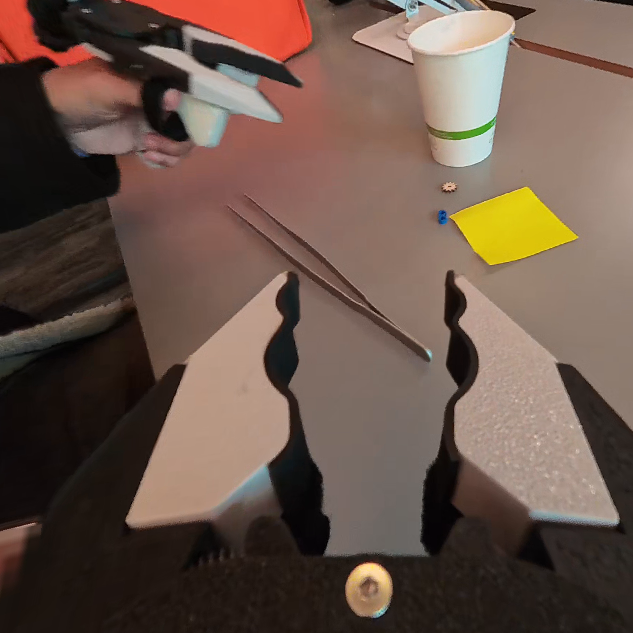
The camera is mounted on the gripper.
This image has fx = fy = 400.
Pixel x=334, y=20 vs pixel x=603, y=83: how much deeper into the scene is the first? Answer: approx. 379 mm
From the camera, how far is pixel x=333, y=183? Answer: approx. 434 mm
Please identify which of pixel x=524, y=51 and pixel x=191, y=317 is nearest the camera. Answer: pixel x=191, y=317
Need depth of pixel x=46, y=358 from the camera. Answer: approx. 384 mm
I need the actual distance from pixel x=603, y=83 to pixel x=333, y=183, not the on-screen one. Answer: approx. 331 mm
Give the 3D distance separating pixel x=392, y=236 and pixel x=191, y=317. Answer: approx. 190 mm
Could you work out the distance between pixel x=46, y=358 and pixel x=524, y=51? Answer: approx. 663 mm
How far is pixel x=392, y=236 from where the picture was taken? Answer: approx. 353 mm
